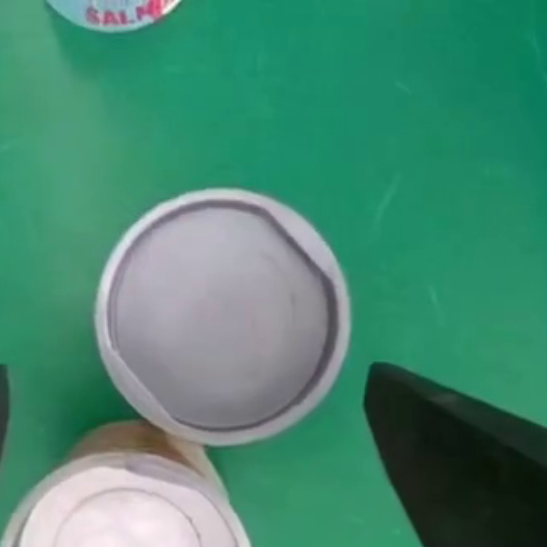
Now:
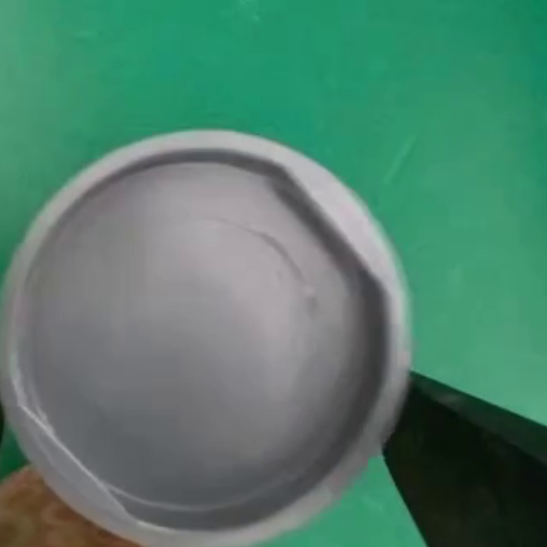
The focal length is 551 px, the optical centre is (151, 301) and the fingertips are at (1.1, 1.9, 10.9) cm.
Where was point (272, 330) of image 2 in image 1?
[266, 312]
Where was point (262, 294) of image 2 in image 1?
[261, 289]
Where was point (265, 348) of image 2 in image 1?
[263, 323]
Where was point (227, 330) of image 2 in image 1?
[243, 313]
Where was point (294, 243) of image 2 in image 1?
[284, 259]
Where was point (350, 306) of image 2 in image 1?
[318, 299]
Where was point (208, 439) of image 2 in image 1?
[230, 382]
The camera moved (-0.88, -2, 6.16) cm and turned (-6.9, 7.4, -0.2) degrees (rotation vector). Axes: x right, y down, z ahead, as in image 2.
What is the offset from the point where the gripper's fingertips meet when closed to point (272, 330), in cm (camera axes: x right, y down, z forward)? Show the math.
Same point in image 1: (266, 312)
Lens distortion: small
Corrected for the turn = (266, 312) rotated by (6.9, -7.4, 0.2) degrees = (194, 246)
Shift in y = 246 - 330 = -84 px
Pixels from centre = 246 - 301 = -55 px
Depth = (focal length × move down - pixels from centre × move ahead) / shift = (551 × (-2) - (-55) × 6.16) / (-84) = (-1102 - (-338.8)) / (-84) = -763.2 / (-84) = 9.1 cm
Right of the camera = (x - centre x) × depth / focal length = (272 - 151) × 9.1 / 551 = 2.0 cm
Down from the camera = (y - centre y) × depth / focal length = (330 - 301) × 9.1 / 551 = 0.5 cm
Offset = (right, down, depth) - fingertips = (2.0, 0.5, 9.1) - (1.1, 1.9, 10.9) = (0.9, -1.4, -1.8) cm
Would closing now pinch that exact spot? no
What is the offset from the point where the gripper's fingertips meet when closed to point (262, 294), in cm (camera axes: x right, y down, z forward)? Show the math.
Same point in image 1: (261, 289)
Lens distortion: small
Corrected for the turn = (261, 289) rotated by (6.9, -7.4, 0.2) degrees = (189, 223)
Shift in x = 189 - 262 = -73 px
Pixels from centre = 189 - 151 = 38 px
Depth = (focal length × move right - pixels from centre × move ahead) / shift = (551 × (-0.88) - 38 × 6.16) / (-73) = (-484.88 - 234.08) / (-73) = -718.96 / (-73) = 9.8 cm
Right of the camera = (x - centre x) × depth / focal length = (262 - 151) × 9.8 / 551 = 2.0 cm
Down from the camera = (y - centre y) × depth / focal length = (294 - 301) × 9.8 / 551 = -0.1 cm
Offset = (right, down, depth) - fingertips = (2.0, -0.1, 9.8) - (1.1, 1.9, 10.9) = (0.9, -2.0, -1.1) cm
Would closing now pinch that exact spot? no
